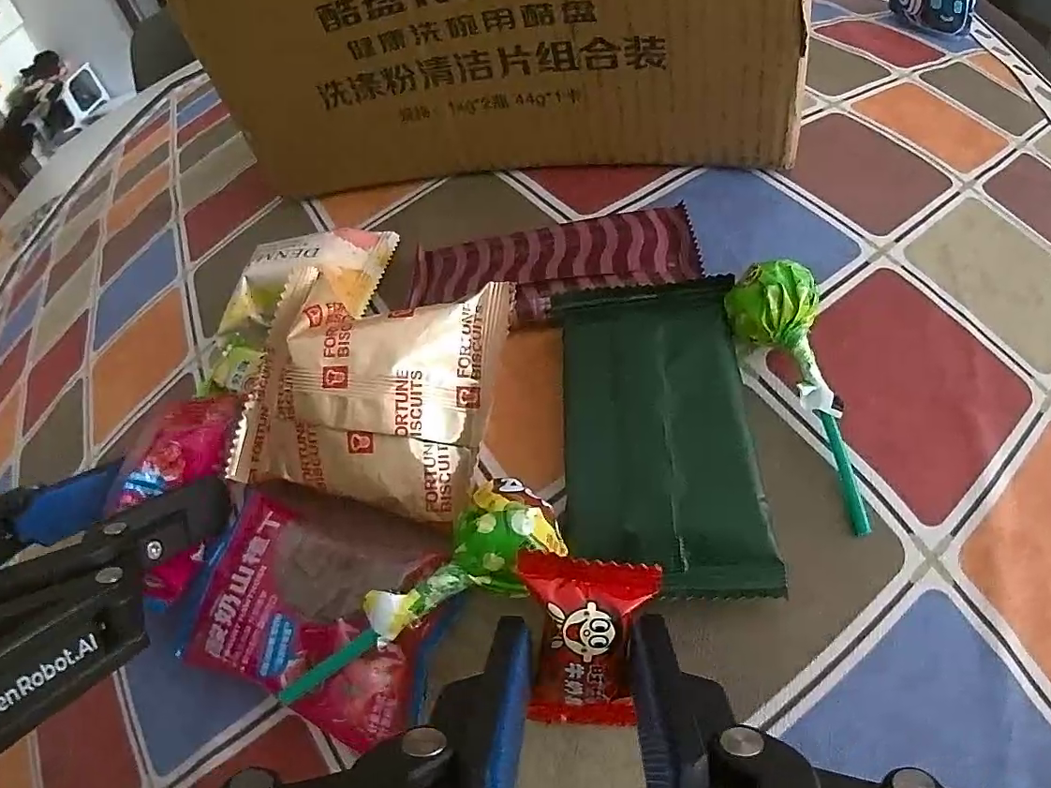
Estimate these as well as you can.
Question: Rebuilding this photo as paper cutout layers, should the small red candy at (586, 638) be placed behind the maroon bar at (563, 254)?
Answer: No.

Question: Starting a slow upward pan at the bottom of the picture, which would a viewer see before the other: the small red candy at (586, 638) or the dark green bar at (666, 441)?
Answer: The small red candy.

